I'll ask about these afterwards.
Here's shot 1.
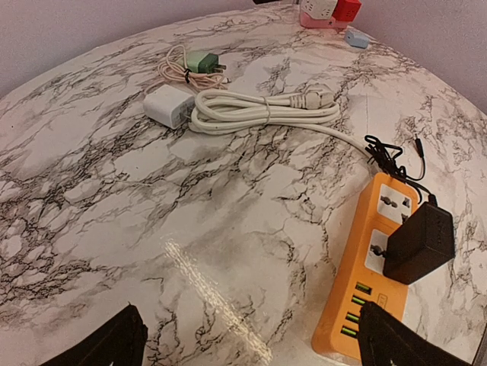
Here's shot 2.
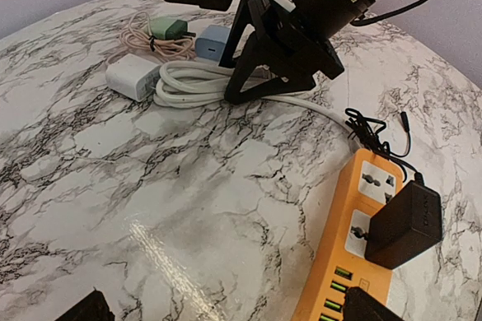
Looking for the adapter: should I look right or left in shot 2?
right
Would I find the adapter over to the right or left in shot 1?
left
